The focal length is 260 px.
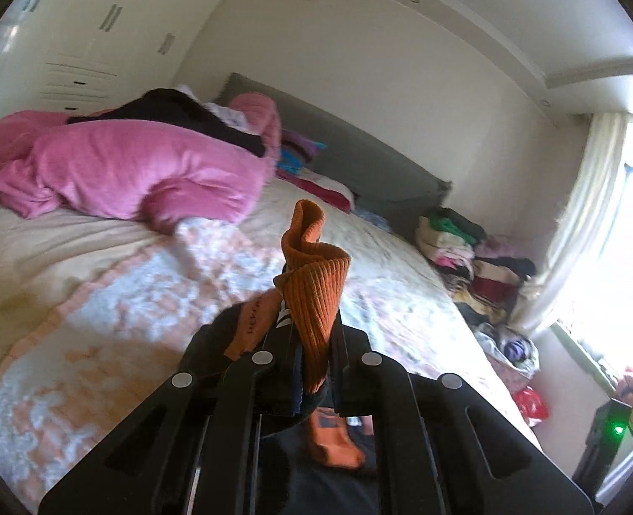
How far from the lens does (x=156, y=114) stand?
50.4 cm

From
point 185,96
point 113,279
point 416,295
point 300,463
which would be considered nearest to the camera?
point 300,463

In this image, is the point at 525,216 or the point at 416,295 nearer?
the point at 416,295

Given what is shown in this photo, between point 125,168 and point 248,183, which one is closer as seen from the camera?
point 125,168

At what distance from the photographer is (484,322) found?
1.540 m

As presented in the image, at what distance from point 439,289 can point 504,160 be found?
1.900m

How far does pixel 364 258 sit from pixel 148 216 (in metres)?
0.780

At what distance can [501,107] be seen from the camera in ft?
5.842

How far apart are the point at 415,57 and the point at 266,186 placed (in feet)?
6.369

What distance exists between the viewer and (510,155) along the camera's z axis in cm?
194.3

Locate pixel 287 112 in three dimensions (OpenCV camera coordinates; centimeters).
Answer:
(-23.1, -113.5, 179.7)

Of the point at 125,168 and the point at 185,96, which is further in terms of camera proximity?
the point at 185,96

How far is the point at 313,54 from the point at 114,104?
1.827 meters

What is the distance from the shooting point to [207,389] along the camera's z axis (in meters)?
0.067

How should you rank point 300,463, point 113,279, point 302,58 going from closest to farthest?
point 300,463
point 113,279
point 302,58

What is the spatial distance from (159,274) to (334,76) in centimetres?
223.1

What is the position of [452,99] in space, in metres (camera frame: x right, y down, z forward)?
(1.274, -1.449, 1.843)

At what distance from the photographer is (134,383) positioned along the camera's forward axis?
0.624 ft

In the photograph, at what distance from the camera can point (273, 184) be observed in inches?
52.92

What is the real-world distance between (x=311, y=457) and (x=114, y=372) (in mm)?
217

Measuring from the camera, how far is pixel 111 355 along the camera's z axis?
0.648 feet

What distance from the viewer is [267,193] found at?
1145 millimetres

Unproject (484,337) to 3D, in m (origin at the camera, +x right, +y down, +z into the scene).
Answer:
(1.064, 0.516, 1.334)
